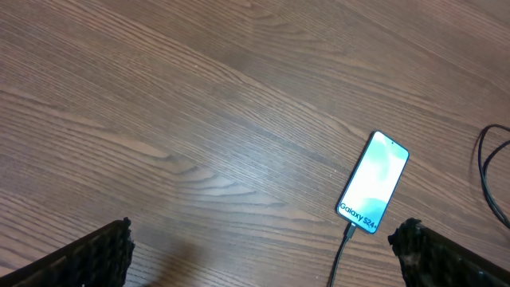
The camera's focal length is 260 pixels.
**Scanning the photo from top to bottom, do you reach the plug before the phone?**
no

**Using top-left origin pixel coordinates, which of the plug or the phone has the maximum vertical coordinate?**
the plug

